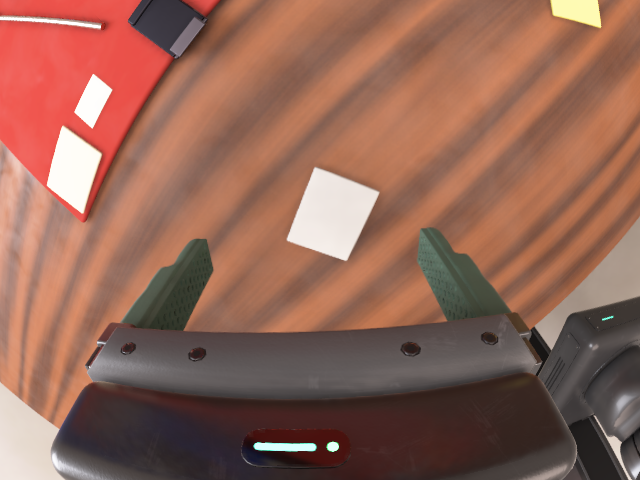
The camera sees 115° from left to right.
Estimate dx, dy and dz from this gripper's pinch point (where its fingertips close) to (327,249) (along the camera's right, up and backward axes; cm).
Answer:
(0.9, -0.2, -7.5)

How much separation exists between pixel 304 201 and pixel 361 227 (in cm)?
4.6

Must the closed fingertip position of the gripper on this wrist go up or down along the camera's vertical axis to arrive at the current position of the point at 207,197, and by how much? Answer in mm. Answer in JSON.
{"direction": "up", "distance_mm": 36}

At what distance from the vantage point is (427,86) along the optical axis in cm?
18.8

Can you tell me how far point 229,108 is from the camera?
0.195 meters

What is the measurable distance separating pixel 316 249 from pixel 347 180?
57mm

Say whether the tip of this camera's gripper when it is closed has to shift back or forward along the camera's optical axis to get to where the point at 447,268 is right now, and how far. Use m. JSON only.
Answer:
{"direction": "back", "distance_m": 0.042}

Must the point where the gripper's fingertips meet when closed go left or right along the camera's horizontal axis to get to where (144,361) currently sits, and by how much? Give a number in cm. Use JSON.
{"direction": "left", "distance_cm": 4.0}

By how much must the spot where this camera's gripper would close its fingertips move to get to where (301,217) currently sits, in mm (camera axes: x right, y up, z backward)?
(-10, 21, -63)

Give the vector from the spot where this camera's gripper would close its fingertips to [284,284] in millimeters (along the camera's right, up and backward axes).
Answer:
(-25, -31, -92)

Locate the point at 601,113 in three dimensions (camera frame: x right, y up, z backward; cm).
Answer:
(24.5, 11.0, -18.5)

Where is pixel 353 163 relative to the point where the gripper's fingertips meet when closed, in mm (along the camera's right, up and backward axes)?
(26, 57, -49)

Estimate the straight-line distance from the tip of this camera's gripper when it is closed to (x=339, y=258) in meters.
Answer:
0.081

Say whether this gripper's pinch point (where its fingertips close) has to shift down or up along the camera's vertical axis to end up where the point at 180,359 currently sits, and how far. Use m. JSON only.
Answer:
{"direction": "down", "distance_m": 0.023}

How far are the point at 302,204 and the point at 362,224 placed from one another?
4.6 centimetres

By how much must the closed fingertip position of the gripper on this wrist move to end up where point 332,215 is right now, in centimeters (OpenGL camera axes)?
(1.2, 2.3, -6.2)

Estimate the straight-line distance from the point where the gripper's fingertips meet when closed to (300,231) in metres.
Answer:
0.070

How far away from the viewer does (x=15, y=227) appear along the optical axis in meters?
0.230

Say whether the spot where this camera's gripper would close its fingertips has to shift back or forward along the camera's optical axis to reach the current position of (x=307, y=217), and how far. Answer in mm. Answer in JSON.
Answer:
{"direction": "forward", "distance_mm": 63}

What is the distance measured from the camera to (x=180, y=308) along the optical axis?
0.122 meters
